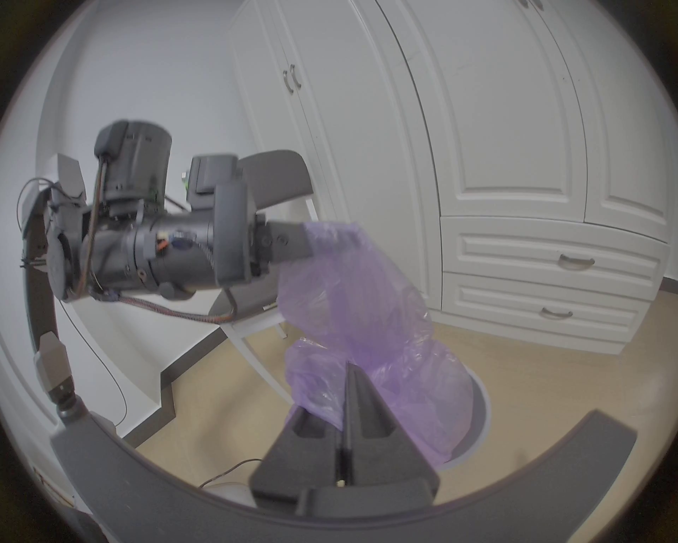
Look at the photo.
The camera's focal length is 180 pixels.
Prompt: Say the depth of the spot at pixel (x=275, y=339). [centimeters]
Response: about 88cm

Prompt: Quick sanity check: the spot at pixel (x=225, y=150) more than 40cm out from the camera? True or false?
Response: true

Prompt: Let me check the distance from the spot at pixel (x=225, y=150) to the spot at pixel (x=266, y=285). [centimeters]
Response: about 94cm

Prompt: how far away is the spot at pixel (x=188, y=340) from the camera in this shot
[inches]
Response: about 32in

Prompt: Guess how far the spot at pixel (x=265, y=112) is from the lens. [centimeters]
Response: about 63cm

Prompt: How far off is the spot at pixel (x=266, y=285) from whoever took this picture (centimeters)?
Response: about 40cm

